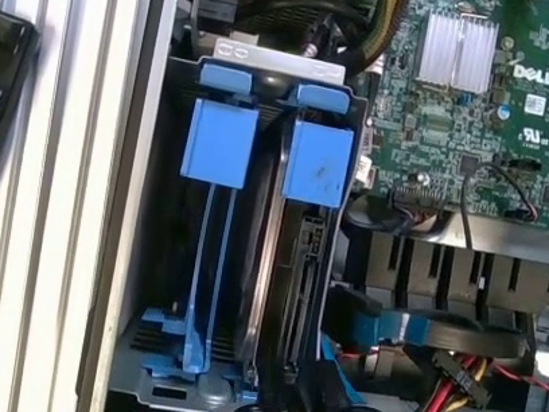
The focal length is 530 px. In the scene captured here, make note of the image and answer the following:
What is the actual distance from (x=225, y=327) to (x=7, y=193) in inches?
7.23

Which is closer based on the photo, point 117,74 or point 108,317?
point 108,317

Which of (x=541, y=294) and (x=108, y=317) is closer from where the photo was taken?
(x=108, y=317)

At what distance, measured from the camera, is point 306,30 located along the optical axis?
305 millimetres

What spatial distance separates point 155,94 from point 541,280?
0.677 feet

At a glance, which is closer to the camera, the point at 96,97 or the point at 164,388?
the point at 164,388

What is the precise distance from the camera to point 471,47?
32.0 cm

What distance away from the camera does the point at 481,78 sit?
1.052ft

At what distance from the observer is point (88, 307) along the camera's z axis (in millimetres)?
327

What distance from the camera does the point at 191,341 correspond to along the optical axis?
0.612 ft

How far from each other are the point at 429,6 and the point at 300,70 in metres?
0.19

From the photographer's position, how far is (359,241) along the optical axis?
26.0cm

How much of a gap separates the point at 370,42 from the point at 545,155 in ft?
0.54

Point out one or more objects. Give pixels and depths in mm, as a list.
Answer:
- ribbed counter (98, 88): 325 mm
- green motherboard (501, 116): 326 mm
- disk (302, 290): 186 mm
- small silver heat sink (456, 55): 321 mm
- metal drive cage (144, 379): 191 mm

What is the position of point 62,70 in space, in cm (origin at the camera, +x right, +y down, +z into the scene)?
(-13.0, -8.3, 32.2)

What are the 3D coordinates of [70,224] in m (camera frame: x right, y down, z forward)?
(-0.127, 0.011, 0.325)

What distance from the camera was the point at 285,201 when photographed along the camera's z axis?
0.18 m

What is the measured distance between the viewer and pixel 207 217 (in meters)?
0.20
